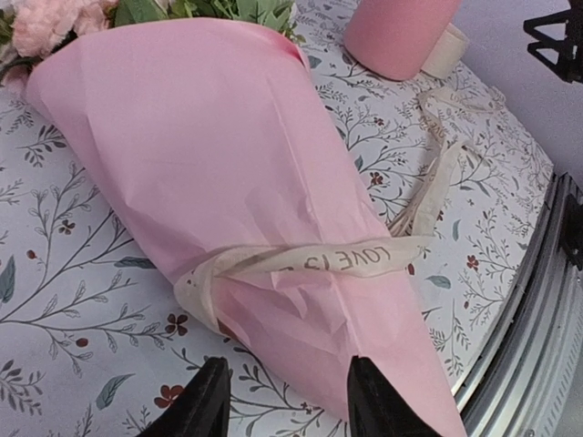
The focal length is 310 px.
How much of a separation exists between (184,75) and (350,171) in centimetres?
11.7

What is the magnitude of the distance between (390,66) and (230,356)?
38.2cm

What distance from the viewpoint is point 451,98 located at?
17.19 inches

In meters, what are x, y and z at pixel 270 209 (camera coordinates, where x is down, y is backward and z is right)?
(-0.002, -0.158, -0.009)

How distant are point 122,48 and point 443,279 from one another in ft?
1.000

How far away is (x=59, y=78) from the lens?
0.481ft

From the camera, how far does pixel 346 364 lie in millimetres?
136

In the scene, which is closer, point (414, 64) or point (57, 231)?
point (57, 231)

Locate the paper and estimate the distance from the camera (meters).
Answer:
(229,164), 0.159 meters

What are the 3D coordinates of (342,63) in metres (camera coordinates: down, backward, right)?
(-0.201, -0.376, 0.071)

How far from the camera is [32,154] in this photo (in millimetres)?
191

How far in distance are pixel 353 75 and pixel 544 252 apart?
0.369 meters

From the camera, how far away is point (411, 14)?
0.986 feet

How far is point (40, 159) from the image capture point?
19.1 centimetres

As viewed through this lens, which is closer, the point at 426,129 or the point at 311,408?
the point at 311,408

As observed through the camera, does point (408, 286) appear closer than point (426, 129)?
Yes

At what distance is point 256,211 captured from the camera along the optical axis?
0.157m

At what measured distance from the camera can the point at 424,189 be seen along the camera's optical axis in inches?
11.70
